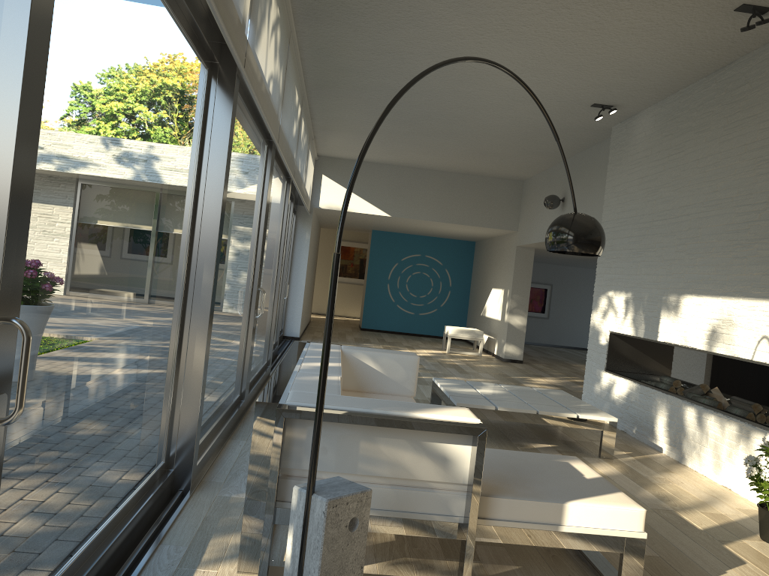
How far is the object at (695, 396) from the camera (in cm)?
540.8
